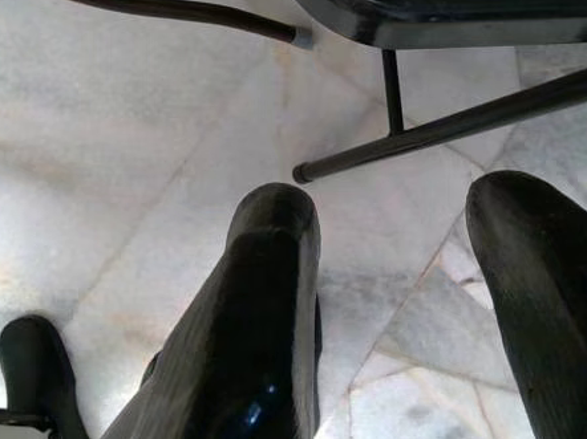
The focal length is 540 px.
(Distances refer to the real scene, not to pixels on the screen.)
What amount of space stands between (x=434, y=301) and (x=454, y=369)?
84 millimetres

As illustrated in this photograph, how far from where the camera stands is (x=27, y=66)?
2.226 feet

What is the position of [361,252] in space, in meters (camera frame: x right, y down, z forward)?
(0.085, 0.040, 0.657)

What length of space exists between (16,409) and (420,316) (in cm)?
46.7

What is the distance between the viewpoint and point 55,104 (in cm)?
67.6

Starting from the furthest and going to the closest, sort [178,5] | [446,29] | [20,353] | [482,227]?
[20,353] → [178,5] → [446,29] → [482,227]

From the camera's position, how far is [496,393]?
64.6 centimetres

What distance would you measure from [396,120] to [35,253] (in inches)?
18.36

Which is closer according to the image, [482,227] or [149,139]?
[482,227]

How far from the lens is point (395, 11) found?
254 millimetres

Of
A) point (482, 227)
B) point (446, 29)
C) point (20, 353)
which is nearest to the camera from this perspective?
point (482, 227)

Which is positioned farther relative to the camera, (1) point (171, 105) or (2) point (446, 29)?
(1) point (171, 105)

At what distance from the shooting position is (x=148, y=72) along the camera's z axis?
0.671 meters

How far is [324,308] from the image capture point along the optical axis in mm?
661

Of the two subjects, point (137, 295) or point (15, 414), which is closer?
point (15, 414)

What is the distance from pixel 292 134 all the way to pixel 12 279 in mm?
379

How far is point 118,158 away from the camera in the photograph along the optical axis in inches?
26.41

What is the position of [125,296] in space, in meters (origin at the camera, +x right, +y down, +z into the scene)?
(-0.200, 0.091, 0.667)

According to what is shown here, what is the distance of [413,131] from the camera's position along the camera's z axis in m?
0.462

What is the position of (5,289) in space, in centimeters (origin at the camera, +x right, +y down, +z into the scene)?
(-34.3, 8.3, 67.5)

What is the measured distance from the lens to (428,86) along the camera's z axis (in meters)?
0.655

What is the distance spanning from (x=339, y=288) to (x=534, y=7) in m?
0.453

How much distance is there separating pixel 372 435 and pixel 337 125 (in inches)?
14.85
